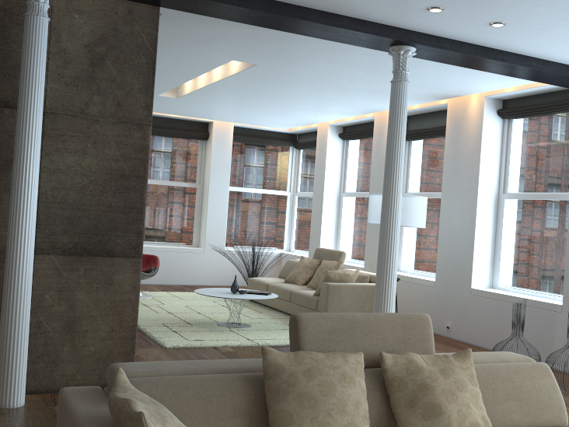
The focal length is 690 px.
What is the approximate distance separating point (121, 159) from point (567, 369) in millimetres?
4888

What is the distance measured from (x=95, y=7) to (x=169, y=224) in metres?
7.81

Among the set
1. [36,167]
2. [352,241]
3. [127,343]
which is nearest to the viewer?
[36,167]

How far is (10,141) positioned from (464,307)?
5.72 metres

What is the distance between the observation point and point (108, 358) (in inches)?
202

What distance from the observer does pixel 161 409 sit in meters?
2.43

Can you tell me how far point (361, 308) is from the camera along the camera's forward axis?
875 centimetres

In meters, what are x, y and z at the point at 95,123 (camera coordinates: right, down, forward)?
(-1.38, -0.66, 5.05)

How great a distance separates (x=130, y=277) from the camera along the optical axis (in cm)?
519

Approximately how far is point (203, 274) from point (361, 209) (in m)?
3.23

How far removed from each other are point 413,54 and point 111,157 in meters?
2.68

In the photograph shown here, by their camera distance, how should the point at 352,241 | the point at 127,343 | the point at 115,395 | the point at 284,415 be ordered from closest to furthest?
the point at 115,395 → the point at 284,415 → the point at 127,343 → the point at 352,241

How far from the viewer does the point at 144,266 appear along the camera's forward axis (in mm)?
10637

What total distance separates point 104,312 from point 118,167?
1.08 m

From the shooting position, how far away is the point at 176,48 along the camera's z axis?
6975mm

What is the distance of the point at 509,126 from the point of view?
8.43 meters

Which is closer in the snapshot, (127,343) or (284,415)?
(284,415)

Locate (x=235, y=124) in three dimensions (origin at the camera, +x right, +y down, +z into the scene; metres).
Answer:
(-0.90, -1.64, 12.79)

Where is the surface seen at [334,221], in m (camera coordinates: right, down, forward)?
(0.87, 0.13, 11.96)

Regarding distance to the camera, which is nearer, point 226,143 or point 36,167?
point 36,167

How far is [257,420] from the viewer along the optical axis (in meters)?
2.92

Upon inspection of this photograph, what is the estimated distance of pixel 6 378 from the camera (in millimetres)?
4550
